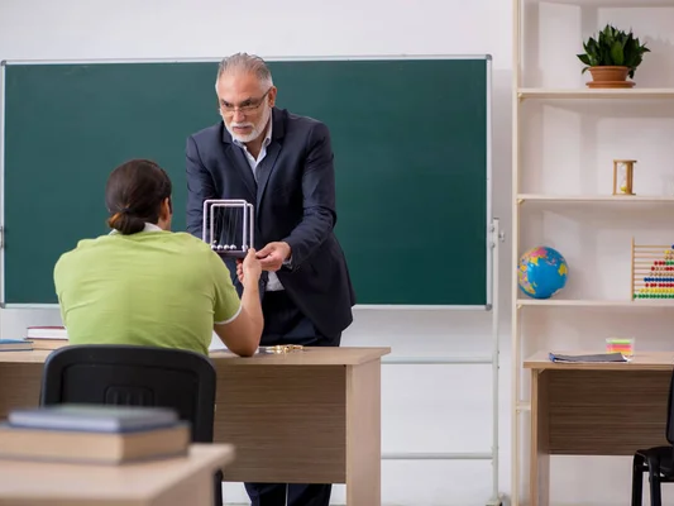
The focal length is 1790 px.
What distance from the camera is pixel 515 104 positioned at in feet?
24.6

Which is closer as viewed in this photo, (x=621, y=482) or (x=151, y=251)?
(x=151, y=251)

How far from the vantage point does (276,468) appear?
16.3 ft

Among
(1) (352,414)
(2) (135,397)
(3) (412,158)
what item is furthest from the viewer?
(3) (412,158)

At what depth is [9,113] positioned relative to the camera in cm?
794

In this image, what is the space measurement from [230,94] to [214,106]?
2.91m

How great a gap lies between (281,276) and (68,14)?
3484 mm

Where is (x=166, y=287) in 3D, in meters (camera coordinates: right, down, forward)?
(-0.37, 0.08, 3.88)

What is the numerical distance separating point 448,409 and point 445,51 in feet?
5.22

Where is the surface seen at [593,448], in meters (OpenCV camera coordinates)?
(0.91, 0.69, 6.34)

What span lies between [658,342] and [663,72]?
1.18 metres

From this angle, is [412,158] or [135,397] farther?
[412,158]

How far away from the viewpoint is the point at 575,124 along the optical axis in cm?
784

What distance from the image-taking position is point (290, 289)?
5.10m

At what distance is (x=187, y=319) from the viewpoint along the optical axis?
3943mm

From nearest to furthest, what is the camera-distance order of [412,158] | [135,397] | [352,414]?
1. [135,397]
2. [352,414]
3. [412,158]

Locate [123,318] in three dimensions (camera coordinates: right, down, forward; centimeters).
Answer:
(-47, 14, 389)

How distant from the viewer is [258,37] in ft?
26.4

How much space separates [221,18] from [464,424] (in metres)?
2.13

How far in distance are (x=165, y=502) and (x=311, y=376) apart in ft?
7.63

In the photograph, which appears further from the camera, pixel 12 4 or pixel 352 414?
pixel 12 4

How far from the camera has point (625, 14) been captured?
7.80 meters

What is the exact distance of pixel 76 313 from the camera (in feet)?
13.0
